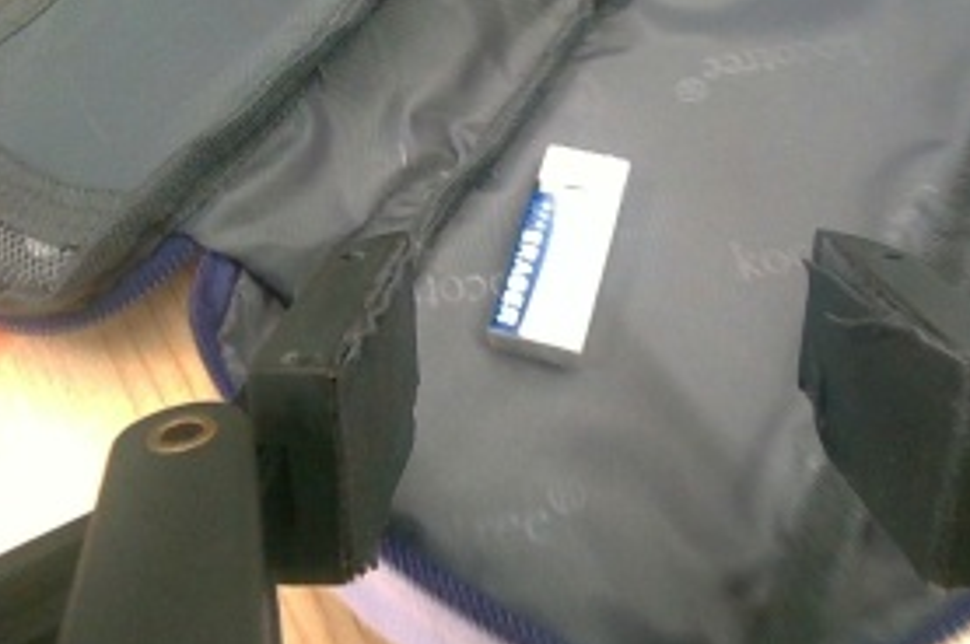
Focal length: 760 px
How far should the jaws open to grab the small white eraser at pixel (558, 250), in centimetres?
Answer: 1.7
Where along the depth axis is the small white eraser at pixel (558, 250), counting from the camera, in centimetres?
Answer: 14.9
